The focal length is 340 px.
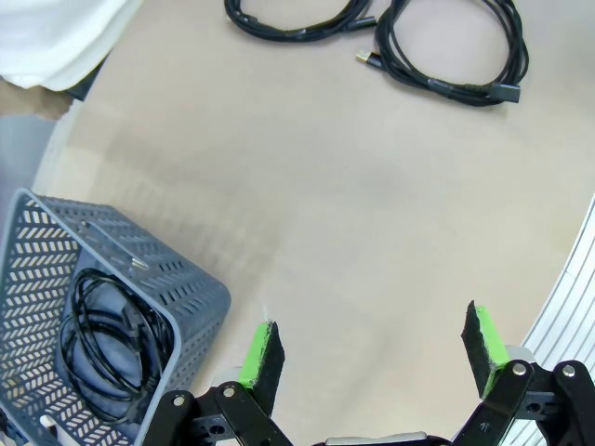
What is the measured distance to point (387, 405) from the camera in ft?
1.028

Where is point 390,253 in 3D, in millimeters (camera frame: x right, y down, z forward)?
(85, 23, 309)

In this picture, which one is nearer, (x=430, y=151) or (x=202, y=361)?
(x=430, y=151)

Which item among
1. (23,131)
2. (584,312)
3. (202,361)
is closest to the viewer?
(202,361)

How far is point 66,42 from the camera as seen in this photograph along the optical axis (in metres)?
0.313

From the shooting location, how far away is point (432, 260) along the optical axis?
30.3cm

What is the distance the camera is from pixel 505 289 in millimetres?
291

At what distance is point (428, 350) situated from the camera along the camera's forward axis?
0.305 meters

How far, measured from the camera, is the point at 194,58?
1.097 ft

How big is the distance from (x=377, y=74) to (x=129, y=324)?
1.179ft

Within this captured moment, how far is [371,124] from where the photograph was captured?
307 mm

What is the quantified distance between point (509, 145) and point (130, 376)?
0.503 meters

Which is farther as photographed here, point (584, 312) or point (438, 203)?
point (584, 312)

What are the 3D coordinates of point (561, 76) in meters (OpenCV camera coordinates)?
(0.293, -0.170, 0.268)

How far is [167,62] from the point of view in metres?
0.340

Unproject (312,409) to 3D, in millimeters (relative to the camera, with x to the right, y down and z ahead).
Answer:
(14, 193, 326)

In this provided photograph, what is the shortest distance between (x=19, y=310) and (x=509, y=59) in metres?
0.609

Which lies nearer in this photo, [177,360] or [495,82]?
[177,360]

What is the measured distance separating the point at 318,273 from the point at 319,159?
109mm

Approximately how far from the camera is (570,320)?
0.400 metres

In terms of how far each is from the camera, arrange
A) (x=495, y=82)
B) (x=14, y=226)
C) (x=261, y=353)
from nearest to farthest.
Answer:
(x=261, y=353) → (x=14, y=226) → (x=495, y=82)

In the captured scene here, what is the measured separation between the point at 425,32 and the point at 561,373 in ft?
1.098

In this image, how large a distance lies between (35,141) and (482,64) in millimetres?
2083
